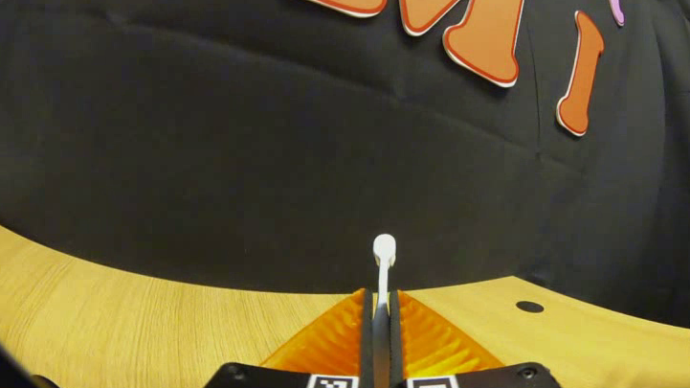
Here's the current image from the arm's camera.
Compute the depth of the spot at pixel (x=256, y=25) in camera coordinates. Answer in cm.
approximately 27.6 centimeters

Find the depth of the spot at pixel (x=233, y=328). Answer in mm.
approximately 301 millimeters

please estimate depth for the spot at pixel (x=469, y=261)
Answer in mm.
approximately 546 millimeters

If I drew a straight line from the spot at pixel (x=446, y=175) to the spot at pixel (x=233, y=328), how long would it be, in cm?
approximately 37.6 centimeters

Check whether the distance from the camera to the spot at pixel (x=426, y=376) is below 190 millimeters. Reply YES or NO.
YES

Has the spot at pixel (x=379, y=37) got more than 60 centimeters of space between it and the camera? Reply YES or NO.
NO

